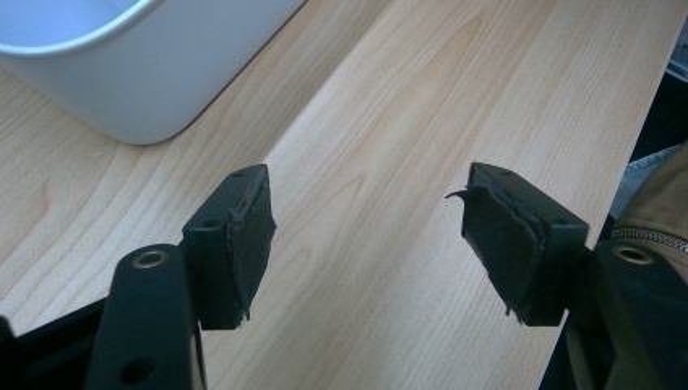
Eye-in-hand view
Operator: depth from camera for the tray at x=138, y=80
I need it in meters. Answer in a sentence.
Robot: The depth of the tray at x=138, y=80 is 0.144 m.
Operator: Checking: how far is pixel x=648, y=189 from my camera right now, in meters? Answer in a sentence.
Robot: The depth of pixel x=648, y=189 is 0.273 m.
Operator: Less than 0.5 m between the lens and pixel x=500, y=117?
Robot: Yes
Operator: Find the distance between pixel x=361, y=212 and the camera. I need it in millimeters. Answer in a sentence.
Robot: The camera is separated from pixel x=361, y=212 by 186 mm.
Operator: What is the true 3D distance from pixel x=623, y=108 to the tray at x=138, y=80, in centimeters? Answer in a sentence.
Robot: distance from pixel x=623, y=108 to the tray at x=138, y=80 is roughly 27.0 cm
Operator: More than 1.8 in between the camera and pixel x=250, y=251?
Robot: Yes
